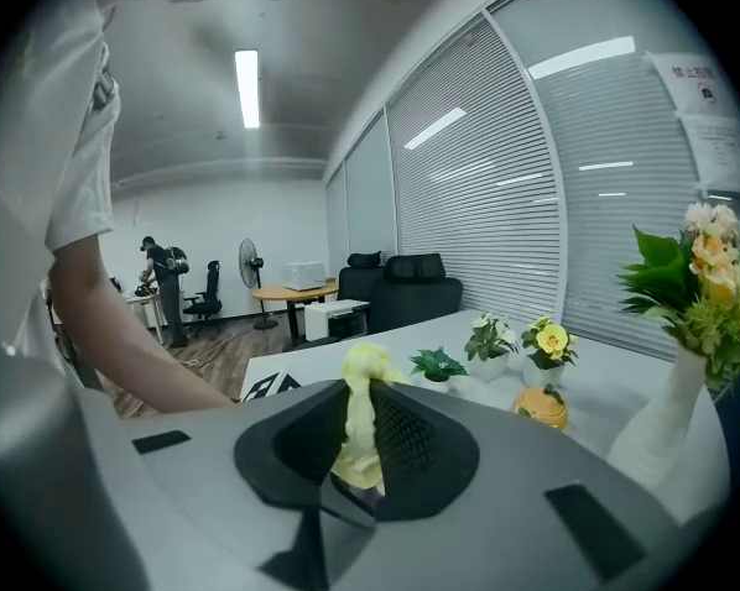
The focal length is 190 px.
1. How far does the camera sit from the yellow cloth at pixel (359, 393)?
Approximately 10.5cm.
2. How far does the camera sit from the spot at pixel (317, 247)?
Approximately 328.0cm.
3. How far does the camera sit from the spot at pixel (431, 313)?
Approximately 94.1cm.
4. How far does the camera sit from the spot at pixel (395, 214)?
Approximately 140.5cm.
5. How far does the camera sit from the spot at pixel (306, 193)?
Approximately 304.8cm.
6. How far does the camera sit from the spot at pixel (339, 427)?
Approximately 9.4cm.
